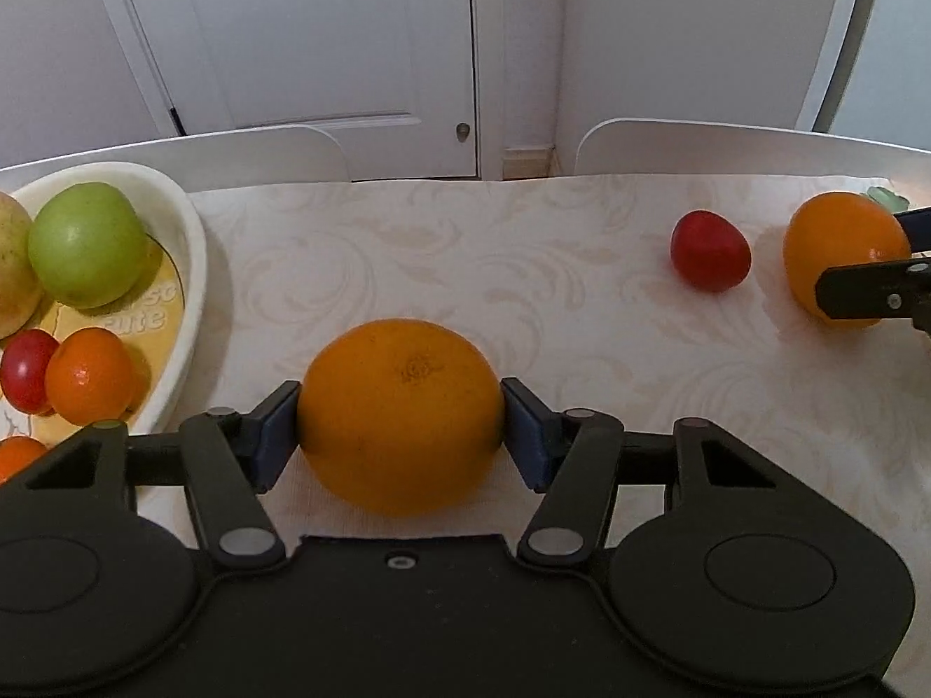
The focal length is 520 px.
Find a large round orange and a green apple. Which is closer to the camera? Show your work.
Large round orange: at (399, 412), depth ~ 11.9 cm
Green apple: at (87, 241), depth ~ 17.6 cm
Depths: 11.9 < 17.6
Closer to the camera: large round orange
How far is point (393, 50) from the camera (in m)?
1.062
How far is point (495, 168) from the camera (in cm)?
130.3
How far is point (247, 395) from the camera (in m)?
0.177
